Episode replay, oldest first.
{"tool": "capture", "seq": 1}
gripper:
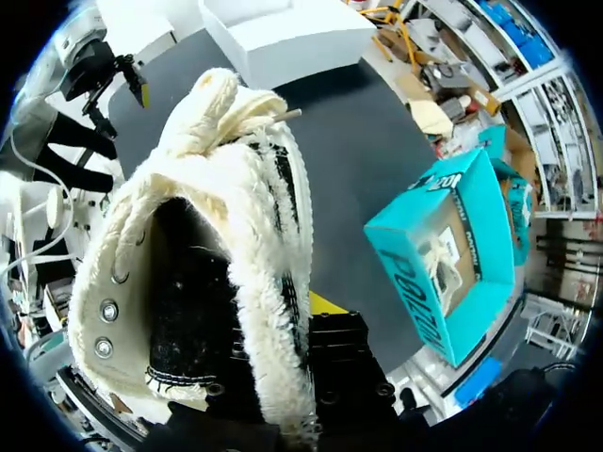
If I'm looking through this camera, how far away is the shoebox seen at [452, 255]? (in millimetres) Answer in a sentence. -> The depth at the shoebox seen at [452, 255] is 417 mm.
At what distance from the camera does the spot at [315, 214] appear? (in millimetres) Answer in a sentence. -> Along the camera's viewing axis, the spot at [315, 214] is 377 mm out.
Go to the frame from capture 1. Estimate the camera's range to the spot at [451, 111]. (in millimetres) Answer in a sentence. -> The camera sees the spot at [451, 111] at a depth of 1058 mm.
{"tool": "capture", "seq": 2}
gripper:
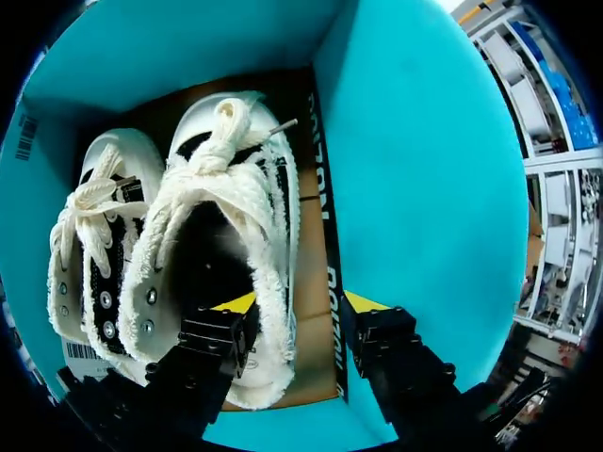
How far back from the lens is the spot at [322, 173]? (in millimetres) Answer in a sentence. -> Relative to the camera, the spot at [322, 173] sits at a depth of 155 mm.
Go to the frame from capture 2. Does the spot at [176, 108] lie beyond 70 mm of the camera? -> Yes.
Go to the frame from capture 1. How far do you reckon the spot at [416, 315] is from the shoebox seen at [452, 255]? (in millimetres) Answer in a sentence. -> From the spot at [416, 315] to the shoebox seen at [452, 255] it is 198 mm.
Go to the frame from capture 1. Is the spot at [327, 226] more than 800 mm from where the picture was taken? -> No.
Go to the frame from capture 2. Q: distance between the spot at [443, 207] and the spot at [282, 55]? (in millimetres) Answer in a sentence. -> Between the spot at [443, 207] and the spot at [282, 55], the distance is 176 mm.
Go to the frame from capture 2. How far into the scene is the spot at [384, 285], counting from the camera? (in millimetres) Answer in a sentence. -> Looking through the camera, the spot at [384, 285] is about 102 mm away.
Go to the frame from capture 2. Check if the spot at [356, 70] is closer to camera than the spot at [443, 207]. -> No.
